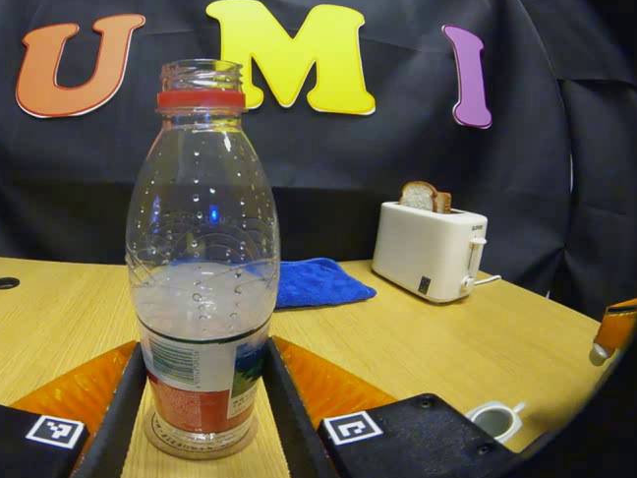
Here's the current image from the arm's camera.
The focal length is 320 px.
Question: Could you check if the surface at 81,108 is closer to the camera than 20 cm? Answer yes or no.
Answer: No

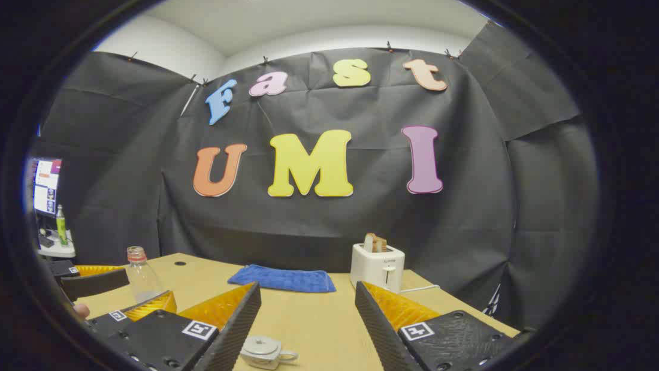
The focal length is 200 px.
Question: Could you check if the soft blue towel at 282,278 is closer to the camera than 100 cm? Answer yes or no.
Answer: Yes

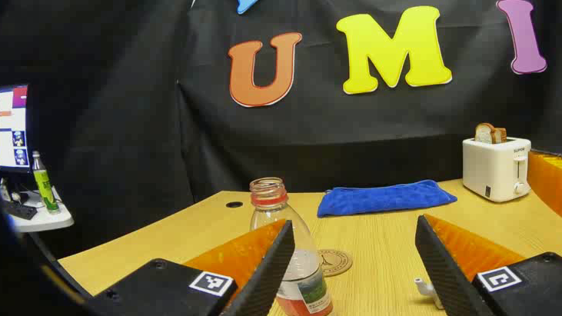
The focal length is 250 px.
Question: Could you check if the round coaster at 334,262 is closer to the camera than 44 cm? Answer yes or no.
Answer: Yes

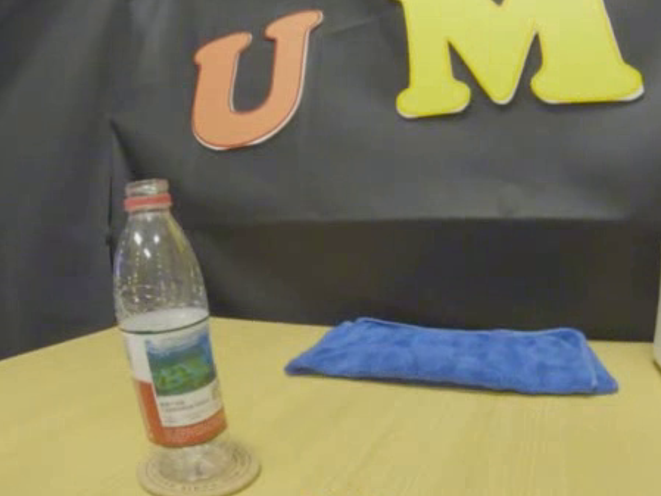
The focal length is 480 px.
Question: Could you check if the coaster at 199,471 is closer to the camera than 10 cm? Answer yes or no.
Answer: No

